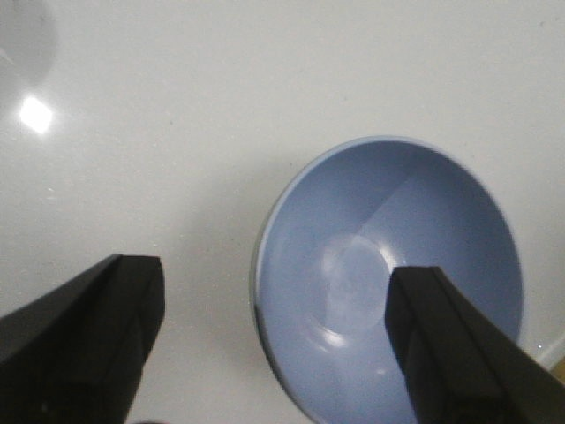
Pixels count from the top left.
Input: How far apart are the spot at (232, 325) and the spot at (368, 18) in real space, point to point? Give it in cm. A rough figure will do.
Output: Approximately 21 centimetres.
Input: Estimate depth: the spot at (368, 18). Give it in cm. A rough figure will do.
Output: Looks like 29 centimetres.
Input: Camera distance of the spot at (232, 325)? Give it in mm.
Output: 257 millimetres.
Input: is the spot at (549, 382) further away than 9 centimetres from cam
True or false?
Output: False.
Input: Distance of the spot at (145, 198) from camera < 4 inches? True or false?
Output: False.
